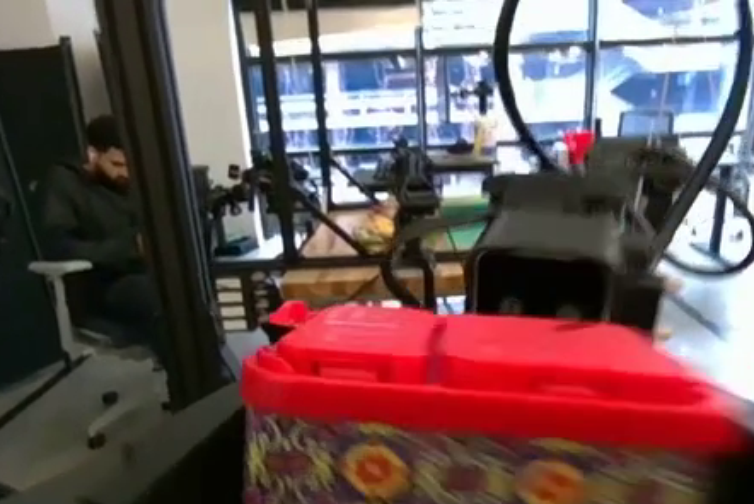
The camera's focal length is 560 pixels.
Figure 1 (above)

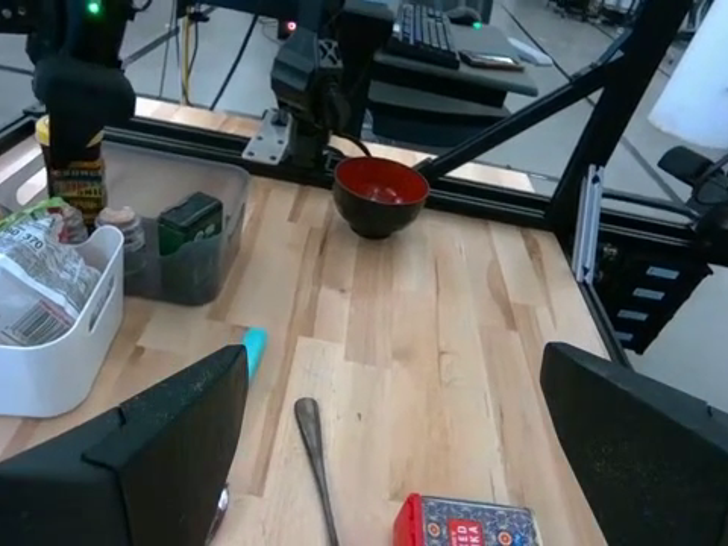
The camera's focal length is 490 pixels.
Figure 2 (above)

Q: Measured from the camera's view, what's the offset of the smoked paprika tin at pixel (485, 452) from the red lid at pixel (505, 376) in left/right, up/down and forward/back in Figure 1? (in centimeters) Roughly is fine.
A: left: 0 cm, then down: 1 cm, then back: 0 cm
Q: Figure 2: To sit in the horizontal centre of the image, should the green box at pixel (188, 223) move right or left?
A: right
